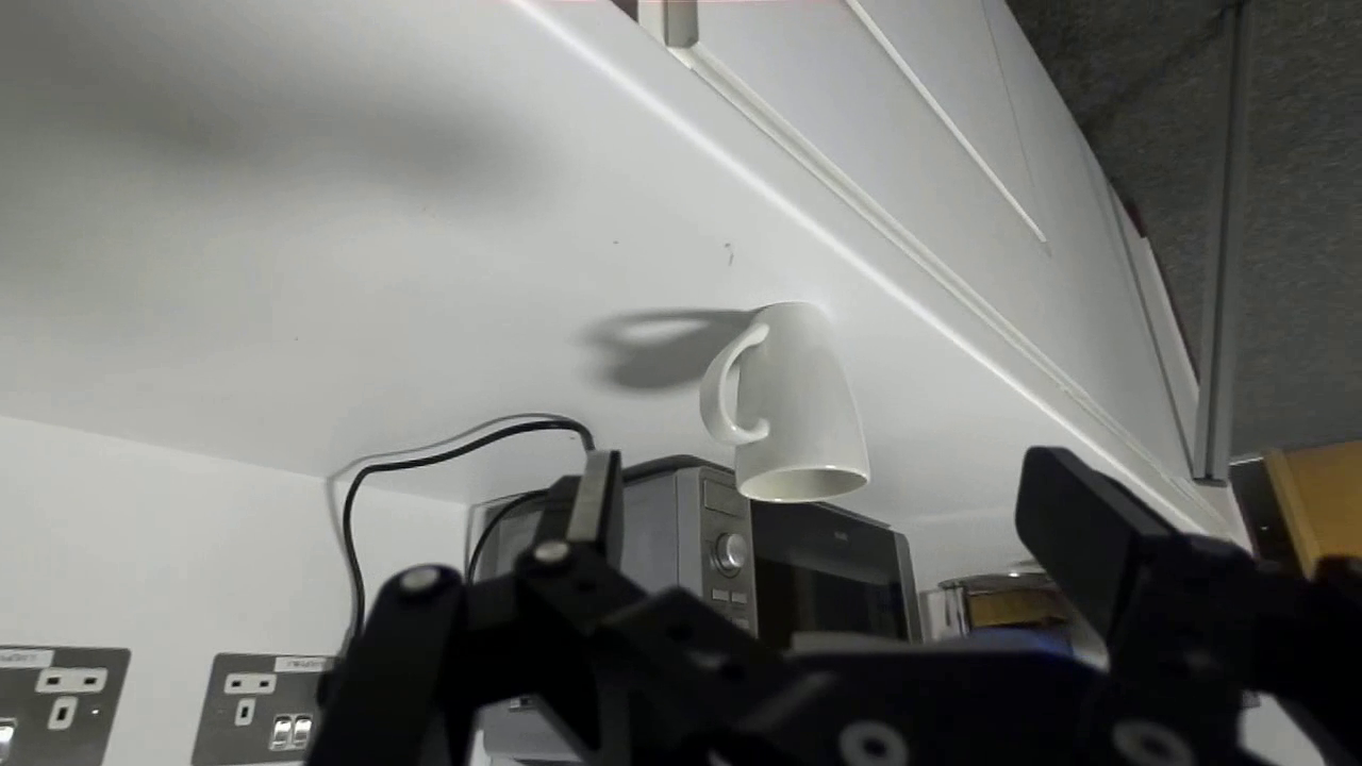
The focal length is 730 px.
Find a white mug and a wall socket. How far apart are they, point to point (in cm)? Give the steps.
White mug: at (801, 464), depth ≈ 36.6 cm
Wall socket: at (262, 714), depth ≈ 62.4 cm
Offset in the image plane ≈ 48.1 cm
Depth offset = 62.4 - 36.6 = 25.8 cm
Straight-line distance = √(offset in the image plane² + depth offset²) = √(48.1² + 25.8²) = 54.6 cm
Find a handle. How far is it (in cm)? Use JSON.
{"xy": [726, 432], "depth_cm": 36.4}
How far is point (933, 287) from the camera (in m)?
0.453
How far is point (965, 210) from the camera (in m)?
0.578
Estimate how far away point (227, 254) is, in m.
0.361
